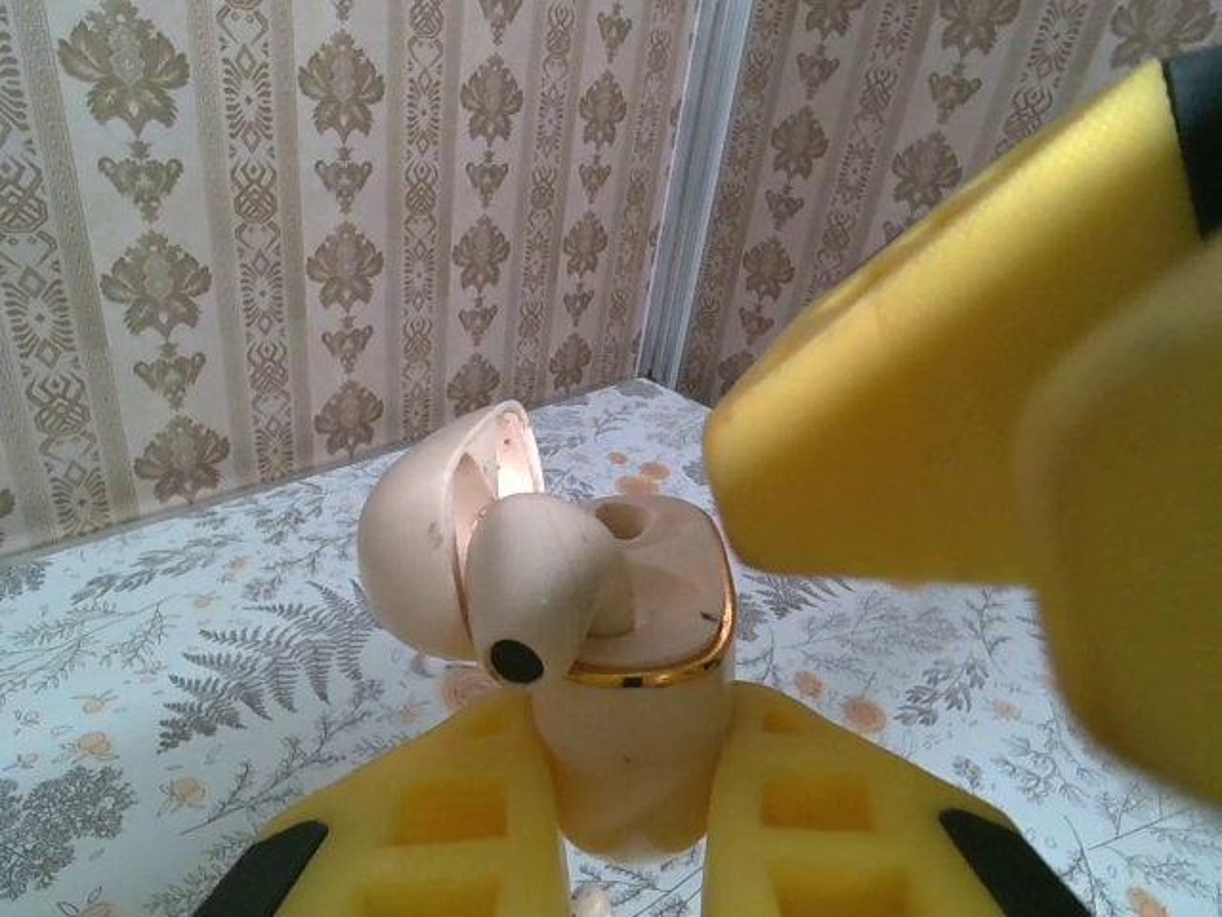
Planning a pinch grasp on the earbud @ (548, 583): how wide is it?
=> roughly 0.6 in
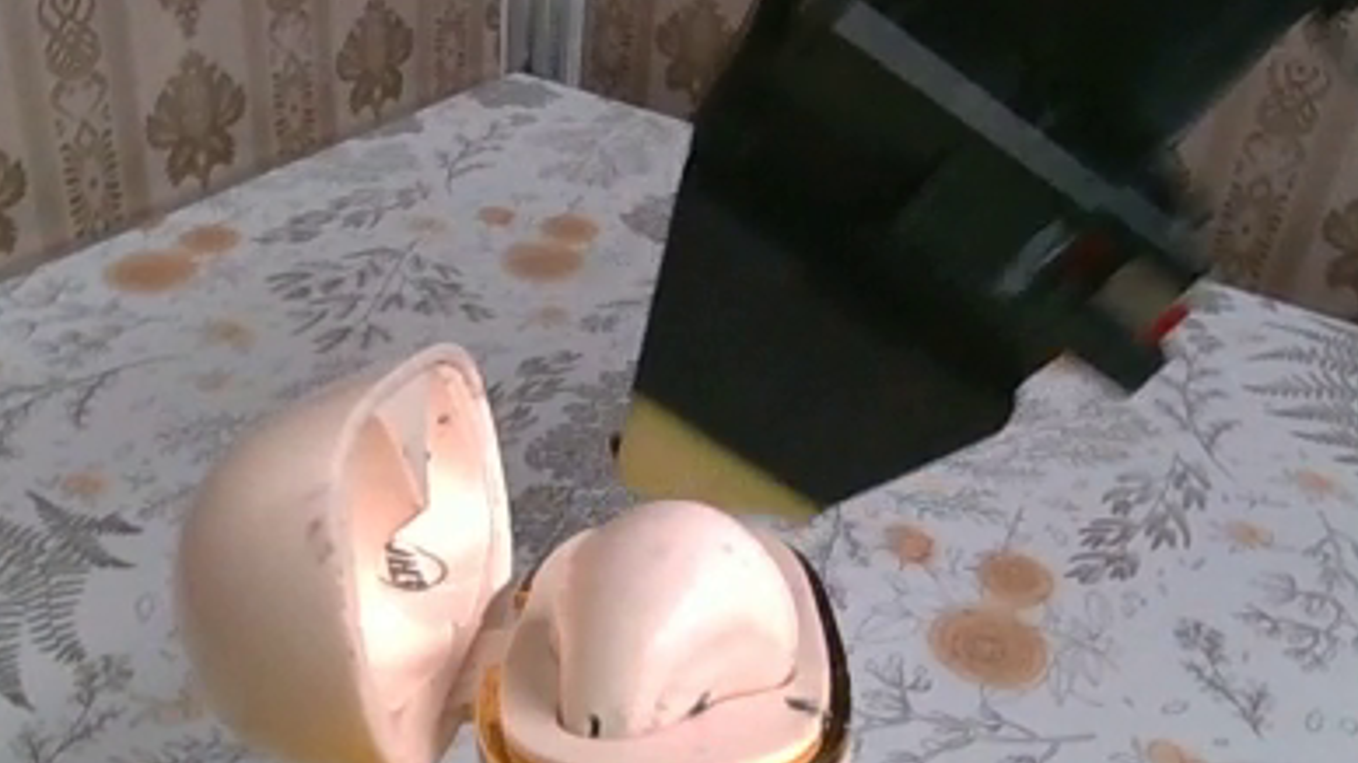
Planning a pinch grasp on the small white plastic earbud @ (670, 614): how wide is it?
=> roughly 0.6 in
